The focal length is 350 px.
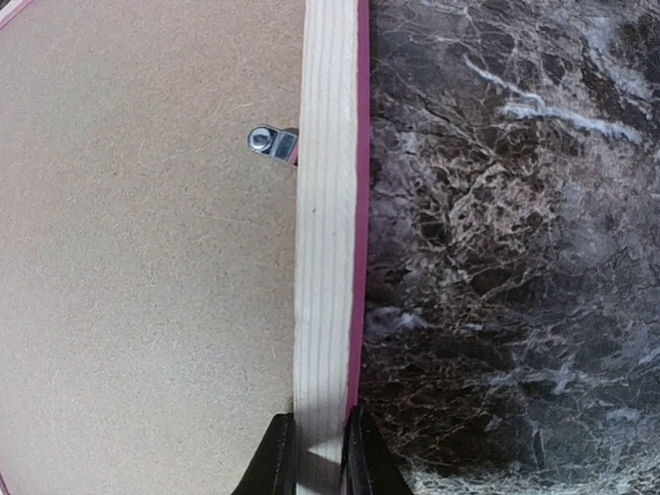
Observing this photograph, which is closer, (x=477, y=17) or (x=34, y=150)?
(x=477, y=17)

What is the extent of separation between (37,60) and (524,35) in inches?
7.97

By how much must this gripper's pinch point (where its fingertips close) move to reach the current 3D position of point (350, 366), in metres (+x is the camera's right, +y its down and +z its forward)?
(0.007, -0.024, -0.012)

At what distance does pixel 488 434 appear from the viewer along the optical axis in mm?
90

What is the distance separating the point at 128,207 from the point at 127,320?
0.038 metres

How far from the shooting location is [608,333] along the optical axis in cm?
7.9

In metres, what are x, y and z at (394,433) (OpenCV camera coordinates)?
(0.023, 0.058, 0.099)

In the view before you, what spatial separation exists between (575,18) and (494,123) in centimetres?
5.1

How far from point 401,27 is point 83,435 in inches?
7.89

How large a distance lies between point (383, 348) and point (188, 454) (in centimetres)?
8.0

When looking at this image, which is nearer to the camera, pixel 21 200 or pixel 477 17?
pixel 477 17

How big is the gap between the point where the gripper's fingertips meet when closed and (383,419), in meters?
0.020

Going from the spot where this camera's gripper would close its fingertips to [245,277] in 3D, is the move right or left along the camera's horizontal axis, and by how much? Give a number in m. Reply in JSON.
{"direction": "left", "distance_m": 0.021}

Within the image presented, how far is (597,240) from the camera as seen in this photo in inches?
3.13

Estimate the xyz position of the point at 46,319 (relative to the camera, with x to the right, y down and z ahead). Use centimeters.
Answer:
(-11.6, 3.0, 11.6)

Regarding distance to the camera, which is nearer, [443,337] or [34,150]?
[443,337]

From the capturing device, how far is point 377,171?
0.097 meters

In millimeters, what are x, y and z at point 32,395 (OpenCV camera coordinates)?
(-142, 72, 123)

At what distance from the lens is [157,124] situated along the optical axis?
0.101m

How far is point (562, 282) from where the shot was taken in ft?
0.273

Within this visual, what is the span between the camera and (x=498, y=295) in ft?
0.291

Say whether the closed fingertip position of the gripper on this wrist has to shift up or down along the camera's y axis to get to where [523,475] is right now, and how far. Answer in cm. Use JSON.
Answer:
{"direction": "down", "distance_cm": 2.3}

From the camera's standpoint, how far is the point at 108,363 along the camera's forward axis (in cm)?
11.0

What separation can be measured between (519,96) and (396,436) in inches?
4.28

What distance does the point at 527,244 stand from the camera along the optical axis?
8.6 cm
